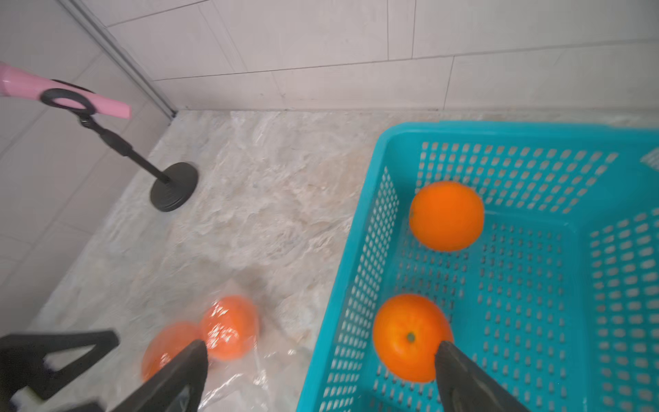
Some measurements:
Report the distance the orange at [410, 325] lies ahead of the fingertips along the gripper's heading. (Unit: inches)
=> 3.7in.
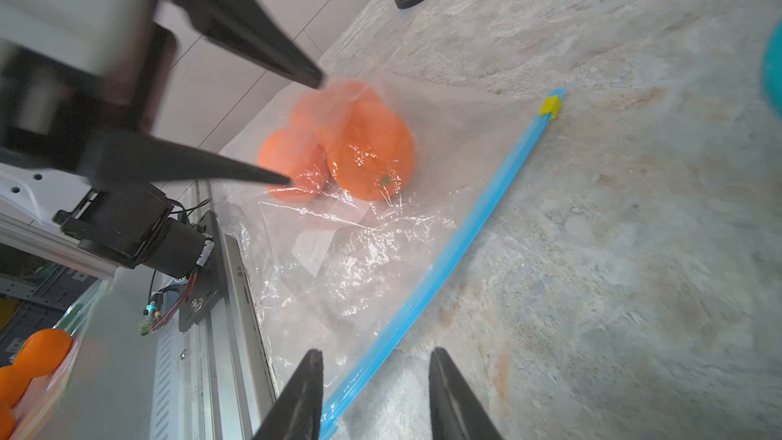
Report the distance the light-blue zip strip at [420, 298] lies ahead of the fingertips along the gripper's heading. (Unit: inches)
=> 3.3in.
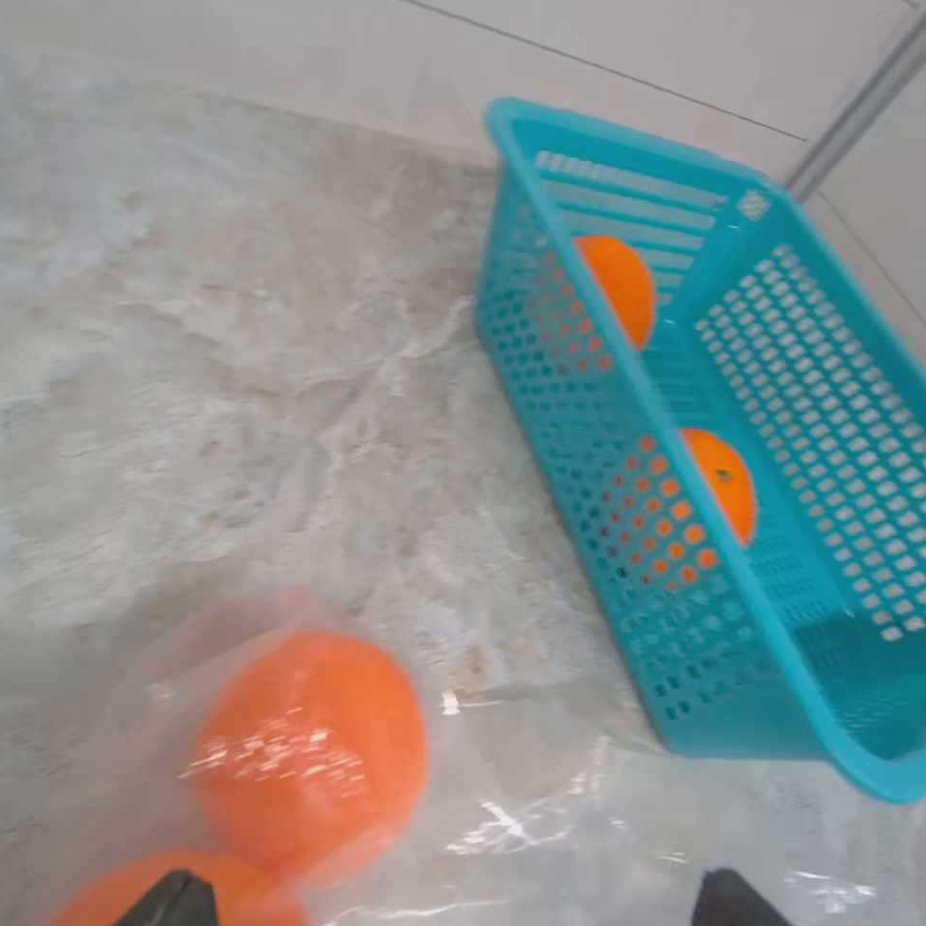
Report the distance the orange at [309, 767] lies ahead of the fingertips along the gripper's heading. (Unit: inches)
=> 3.1in.
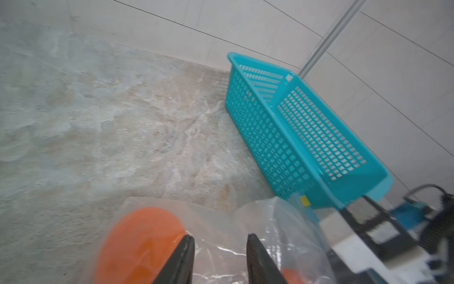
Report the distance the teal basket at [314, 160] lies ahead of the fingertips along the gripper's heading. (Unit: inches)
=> 12.0in.
